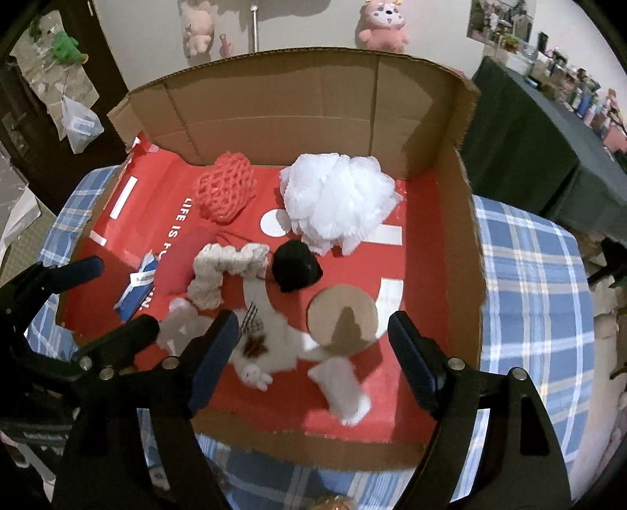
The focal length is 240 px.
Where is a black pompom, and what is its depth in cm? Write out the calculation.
Position in the image: (297, 270)
Edges: (282, 244), (305, 287)
Size in pixels = sqrt((305 - 282)^2 + (287 - 244)^2) = 49 px
Actual size ≈ 3.8 cm
Depth = focal length * actual size / size in pixels = 240 * 3.8 / 49 = 18.6 cm
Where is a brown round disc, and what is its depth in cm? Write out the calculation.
Position in the image: (343, 321)
Edges: (307, 320), (377, 320)
Size in pixels = 377 - 307 = 70 px
Actual size ≈ 5.5 cm
Depth = focal length * actual size / size in pixels = 240 * 5.5 / 70 = 18.9 cm
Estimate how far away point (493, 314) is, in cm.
17.4
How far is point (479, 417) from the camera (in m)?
0.132
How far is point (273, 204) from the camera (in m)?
0.245
